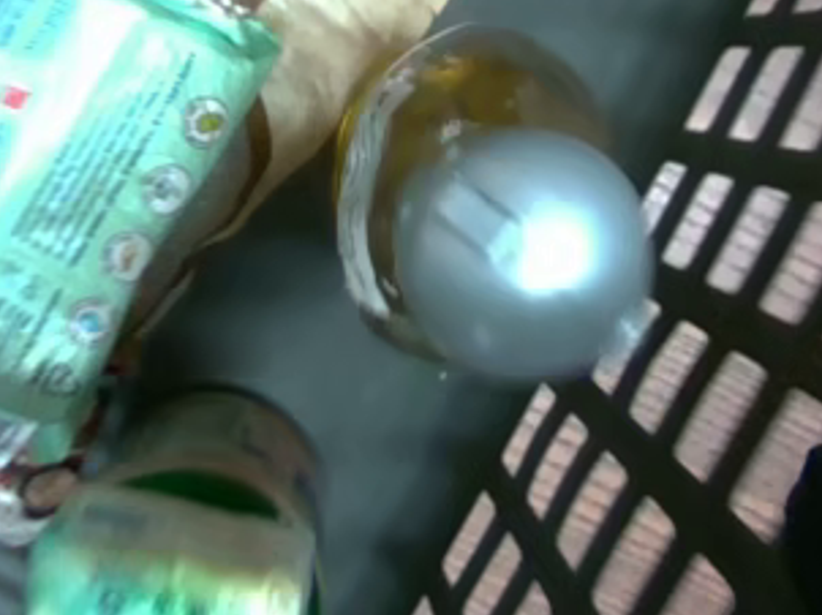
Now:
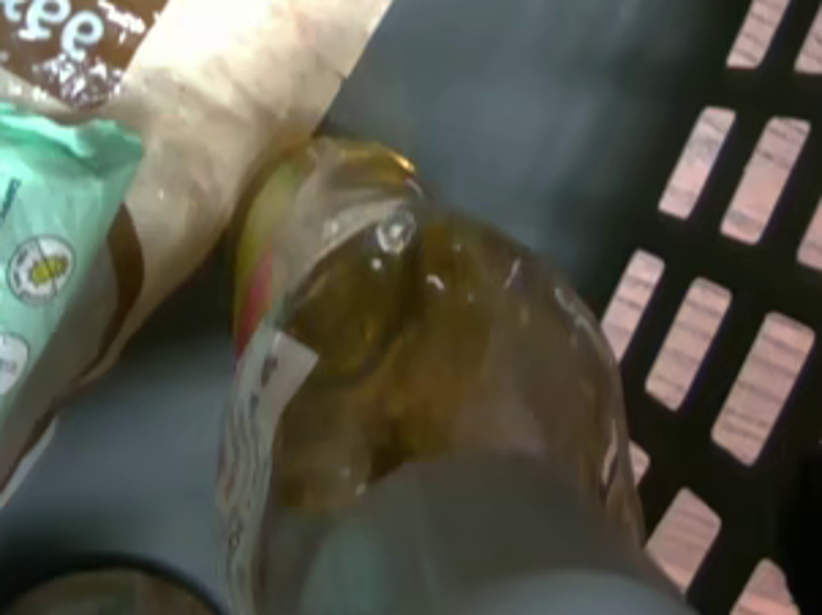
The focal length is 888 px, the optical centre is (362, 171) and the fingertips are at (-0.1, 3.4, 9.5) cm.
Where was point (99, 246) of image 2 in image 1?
[243, 117]
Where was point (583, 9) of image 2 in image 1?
out of view
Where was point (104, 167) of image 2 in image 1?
[253, 54]
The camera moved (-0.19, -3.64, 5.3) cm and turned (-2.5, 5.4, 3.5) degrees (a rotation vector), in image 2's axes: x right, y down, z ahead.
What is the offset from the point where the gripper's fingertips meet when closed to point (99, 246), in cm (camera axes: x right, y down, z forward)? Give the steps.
Match in image 1: (243, 117)
Lens distortion: small
With the camera's turn undone = (243, 117) rotated by (2.5, -5.4, -3.5) degrees = (152, 87)
Shift in y = 87 - 246 = -159 px
Pixels from centre = 87 - 171 = -84 px
Depth = (focal length * move down - pixels from centre * move ahead) / shift = (888 * (-3.64) - (-84) * 5.3) / (-159) = (-3232.32 - (-445.2)) / (-159) = -2787.12 / (-159) = 17.5 cm
Right of the camera = (x - centre x) * depth / focal length = (99 - 362) * 17.5 / 888 = -5.2 cm
Down from the camera = (y - centre y) * depth / focal length = (246 - 171) * 17.5 / 888 = 1.5 cm
From the fingertips = (right, down, depth) - fingertips = (-5.2, 1.5, 17.5) - (-0.1, 3.4, 9.5) = (-5.1, -1.9, 8.0) cm
Would closing now pinch that exact spot? no
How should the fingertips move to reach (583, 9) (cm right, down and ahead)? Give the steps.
Match in image 1: out of view, so can't triangulate
Estimated depth ≈ 21.5 cm
Right of the camera = (x - centre x) * depth / focal length = (583 - 362) * 21.5 / 888 = 5.4 cm
Down from the camera = (y - centre y) * depth / focal length = (9 - 171) * 21.5 / 888 = -3.9 cm
From the fingertips = (right, down, depth) - fingertips = (5.4, -3.9, 21.5) - (-0.1, 3.4, 9.5) = (5.5, -7.3, 12.0) cm
Would closing now pinch that exact spot? no
